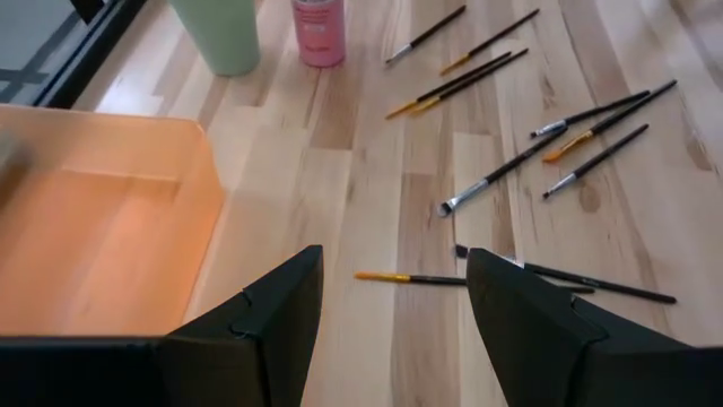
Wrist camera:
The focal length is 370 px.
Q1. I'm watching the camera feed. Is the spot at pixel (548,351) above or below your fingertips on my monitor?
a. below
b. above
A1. a

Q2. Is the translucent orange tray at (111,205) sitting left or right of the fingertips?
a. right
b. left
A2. b

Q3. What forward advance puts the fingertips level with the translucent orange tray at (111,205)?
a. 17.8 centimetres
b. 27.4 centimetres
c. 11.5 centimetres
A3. a

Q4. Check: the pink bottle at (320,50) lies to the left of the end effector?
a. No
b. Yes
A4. b

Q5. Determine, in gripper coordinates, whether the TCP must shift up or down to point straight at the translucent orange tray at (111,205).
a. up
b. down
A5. b

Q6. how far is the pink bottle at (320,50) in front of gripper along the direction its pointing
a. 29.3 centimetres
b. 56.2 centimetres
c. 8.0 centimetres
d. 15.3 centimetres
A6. a

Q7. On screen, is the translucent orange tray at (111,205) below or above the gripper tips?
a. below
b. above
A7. b

